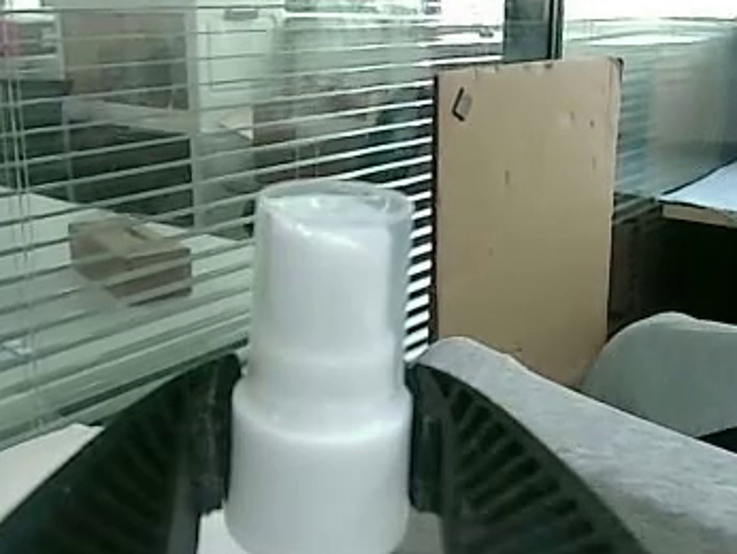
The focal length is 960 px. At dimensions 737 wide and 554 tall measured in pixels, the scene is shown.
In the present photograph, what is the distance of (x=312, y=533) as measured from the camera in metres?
0.129

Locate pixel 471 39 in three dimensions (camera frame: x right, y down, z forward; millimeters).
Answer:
(118, -272, 1088)

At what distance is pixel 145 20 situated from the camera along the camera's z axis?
759 mm

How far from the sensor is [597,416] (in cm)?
37.5

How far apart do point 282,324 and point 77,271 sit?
67.4 cm

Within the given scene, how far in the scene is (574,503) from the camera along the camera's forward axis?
0.106m

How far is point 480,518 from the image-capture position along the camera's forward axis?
103 mm

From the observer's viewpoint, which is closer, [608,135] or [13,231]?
[13,231]

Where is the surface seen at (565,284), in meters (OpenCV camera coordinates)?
(0.260, 0.010, 1.265)

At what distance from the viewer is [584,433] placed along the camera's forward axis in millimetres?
369

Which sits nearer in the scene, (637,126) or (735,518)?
(735,518)

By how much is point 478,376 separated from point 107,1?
0.480 metres

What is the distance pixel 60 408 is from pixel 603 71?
2.621 ft

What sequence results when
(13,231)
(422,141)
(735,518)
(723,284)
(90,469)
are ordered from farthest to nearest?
(723,284)
(422,141)
(13,231)
(735,518)
(90,469)

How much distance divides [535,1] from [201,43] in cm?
52.7

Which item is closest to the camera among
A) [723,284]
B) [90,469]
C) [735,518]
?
[90,469]

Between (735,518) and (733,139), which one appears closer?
(735,518)

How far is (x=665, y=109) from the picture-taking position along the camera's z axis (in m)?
1.504

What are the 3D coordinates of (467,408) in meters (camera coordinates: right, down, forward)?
(0.013, 0.017, 0.128)

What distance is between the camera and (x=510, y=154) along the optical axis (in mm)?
1114

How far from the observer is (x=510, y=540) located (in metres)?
0.099

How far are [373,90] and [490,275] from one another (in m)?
0.287

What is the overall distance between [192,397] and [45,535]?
0.107 ft
